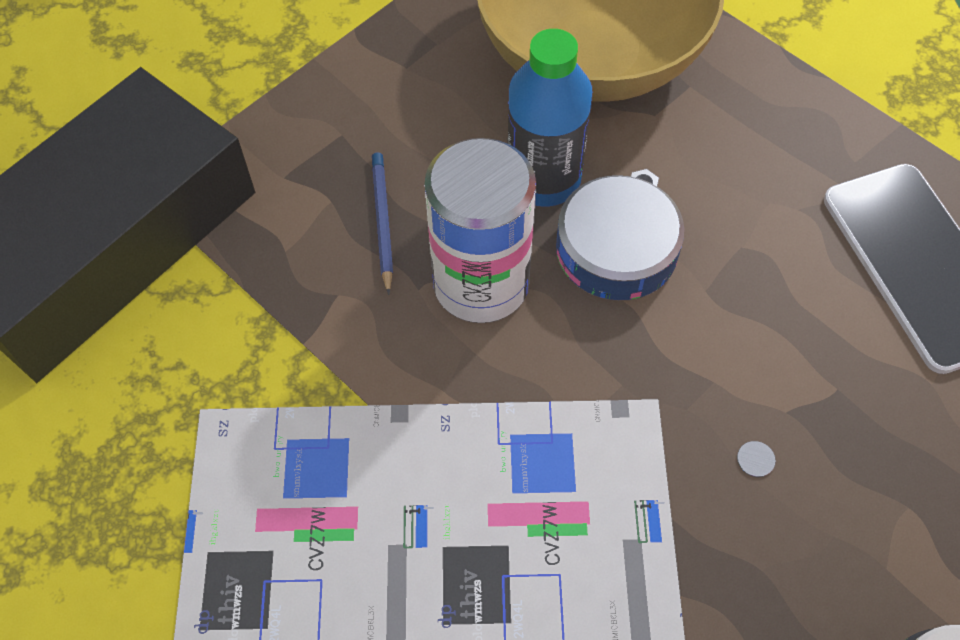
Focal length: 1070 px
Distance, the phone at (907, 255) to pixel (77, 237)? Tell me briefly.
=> Roughly 554 mm.
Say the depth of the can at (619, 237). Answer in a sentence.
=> That's 716 mm.
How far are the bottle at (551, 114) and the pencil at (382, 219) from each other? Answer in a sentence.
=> I'd say 148 mm.
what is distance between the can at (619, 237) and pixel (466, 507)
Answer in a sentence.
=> My estimate is 206 mm.
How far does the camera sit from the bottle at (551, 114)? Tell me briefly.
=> Looks like 686 mm.
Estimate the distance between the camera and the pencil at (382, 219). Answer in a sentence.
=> The camera is 757 mm from the pencil at (382, 219).
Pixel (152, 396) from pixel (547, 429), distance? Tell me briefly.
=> Approximately 259 mm.
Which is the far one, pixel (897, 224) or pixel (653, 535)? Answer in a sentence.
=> I'd go with pixel (897, 224).
